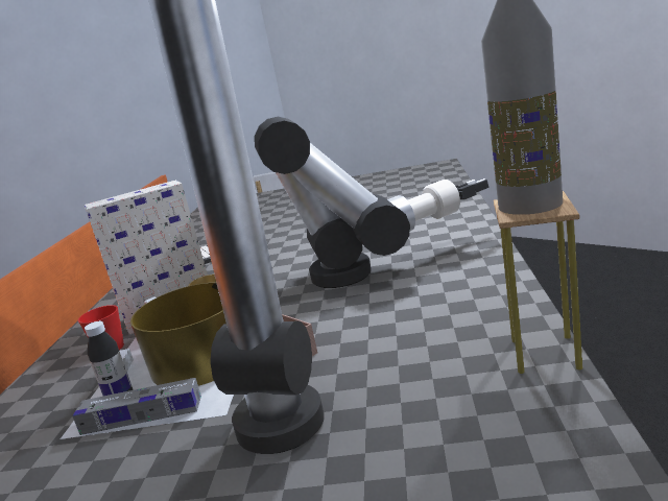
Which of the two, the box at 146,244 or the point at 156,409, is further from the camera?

box at 146,244

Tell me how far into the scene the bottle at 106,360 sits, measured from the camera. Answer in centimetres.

98.6

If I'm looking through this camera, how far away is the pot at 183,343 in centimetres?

98.5

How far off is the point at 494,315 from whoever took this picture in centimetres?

104.9

